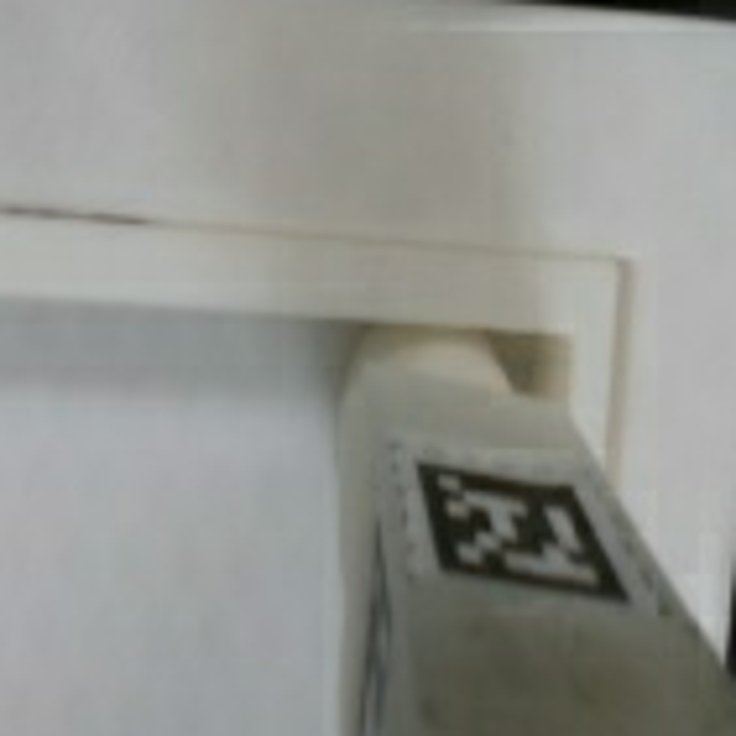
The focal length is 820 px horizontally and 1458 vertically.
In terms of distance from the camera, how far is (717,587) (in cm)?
13.2

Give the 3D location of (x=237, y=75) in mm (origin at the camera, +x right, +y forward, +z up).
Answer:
(-18, 118, 23)

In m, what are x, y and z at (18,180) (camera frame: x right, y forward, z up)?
(-0.049, 0.121, 0.015)

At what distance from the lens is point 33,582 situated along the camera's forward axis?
156 mm

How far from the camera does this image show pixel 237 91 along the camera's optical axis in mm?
119

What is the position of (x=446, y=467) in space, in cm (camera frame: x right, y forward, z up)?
(1.0, 10.3, -0.7)

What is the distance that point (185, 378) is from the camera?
0.496 feet

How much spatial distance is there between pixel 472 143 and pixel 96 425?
0.075 meters

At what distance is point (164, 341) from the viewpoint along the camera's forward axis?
0.150 metres

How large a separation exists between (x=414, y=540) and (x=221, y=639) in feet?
0.283

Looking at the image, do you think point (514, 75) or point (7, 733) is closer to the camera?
point (514, 75)

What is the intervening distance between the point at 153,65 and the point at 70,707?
0.078 meters

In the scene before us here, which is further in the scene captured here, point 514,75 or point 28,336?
point 28,336

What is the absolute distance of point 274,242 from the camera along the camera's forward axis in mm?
122

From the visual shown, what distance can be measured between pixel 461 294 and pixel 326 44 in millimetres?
29

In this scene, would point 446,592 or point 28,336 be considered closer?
point 446,592

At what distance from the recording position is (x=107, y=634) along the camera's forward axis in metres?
0.158

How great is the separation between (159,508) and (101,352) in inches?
0.75

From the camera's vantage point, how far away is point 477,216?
0.123 meters

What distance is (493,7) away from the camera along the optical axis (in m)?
0.118

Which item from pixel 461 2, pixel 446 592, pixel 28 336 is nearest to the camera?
pixel 446 592

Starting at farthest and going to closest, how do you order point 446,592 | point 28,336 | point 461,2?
point 28,336 → point 461,2 → point 446,592
